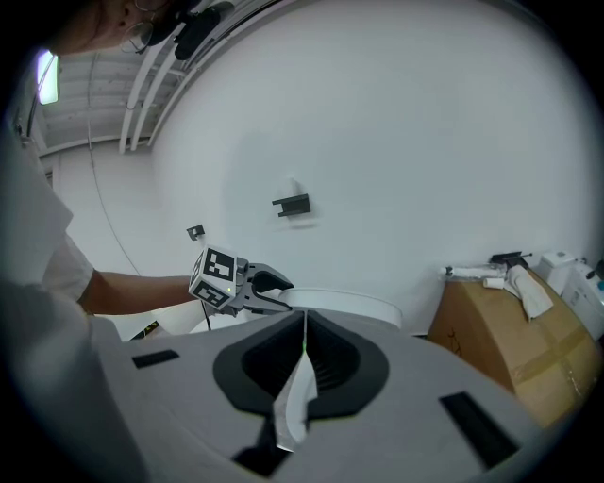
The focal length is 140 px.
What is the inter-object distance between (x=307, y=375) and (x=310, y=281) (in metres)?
0.55

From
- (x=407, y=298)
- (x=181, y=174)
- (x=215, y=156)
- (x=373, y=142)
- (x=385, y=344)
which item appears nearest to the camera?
(x=385, y=344)

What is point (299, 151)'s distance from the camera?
2.093 feet

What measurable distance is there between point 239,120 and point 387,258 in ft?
3.91

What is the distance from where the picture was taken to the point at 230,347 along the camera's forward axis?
0.186 feet

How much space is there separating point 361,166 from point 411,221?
1.117 feet

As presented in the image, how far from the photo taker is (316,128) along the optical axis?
566mm

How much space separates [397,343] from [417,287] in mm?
850

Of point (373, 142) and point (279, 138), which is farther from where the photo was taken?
point (279, 138)

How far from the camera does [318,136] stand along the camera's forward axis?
578 mm

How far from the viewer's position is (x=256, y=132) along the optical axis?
0.67 metres

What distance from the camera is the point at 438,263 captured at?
581 mm

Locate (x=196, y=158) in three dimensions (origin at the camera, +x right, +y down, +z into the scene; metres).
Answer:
(-0.923, -0.721, 0.906)

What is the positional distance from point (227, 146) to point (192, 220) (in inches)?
33.91

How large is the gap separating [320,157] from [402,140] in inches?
14.86

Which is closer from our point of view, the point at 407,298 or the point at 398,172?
the point at 398,172

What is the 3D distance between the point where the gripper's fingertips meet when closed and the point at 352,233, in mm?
652

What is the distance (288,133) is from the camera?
2.024ft

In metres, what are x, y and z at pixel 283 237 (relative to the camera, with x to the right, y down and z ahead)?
(-0.147, -0.049, 0.869)

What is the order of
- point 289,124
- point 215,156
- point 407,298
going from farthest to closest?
point 215,156
point 407,298
point 289,124

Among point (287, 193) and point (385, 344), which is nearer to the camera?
point (385, 344)

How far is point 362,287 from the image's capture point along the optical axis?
31.22 inches

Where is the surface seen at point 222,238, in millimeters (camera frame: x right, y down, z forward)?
(-728, -61, 1112)

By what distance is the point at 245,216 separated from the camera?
3.026 ft

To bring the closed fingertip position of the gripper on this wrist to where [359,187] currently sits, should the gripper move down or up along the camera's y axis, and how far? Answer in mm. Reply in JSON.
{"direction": "up", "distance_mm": 321}

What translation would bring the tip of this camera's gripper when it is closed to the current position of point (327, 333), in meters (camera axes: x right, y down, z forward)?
(0.019, 0.001, -0.028)

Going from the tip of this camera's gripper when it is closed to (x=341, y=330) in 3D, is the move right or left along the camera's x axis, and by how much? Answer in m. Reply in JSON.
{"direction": "right", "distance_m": 0.027}
